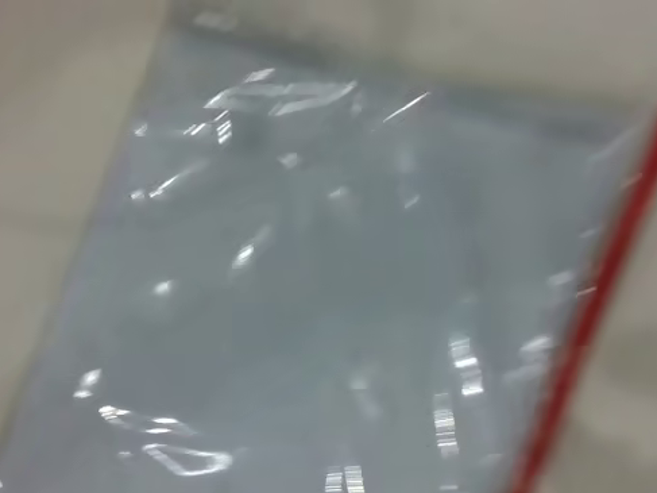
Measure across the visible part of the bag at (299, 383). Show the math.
Real span ~ 21.9 cm
Edge pixels: (64, 288), (513, 470)
Apparent span = sqrt((513 - 64)**2 + (470 - 288)**2) = 484 px
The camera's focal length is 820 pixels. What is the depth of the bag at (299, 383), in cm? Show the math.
Depth = focal length * real span / apparent span = 820 * 21.9 / 484 = 37.1 cm
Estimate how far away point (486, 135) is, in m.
0.331
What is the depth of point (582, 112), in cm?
32.0
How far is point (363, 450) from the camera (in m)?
0.341
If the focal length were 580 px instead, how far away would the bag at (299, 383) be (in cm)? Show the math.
Depth = focal length * real span / apparent span = 580 * 21.9 / 484 = 26.2 cm
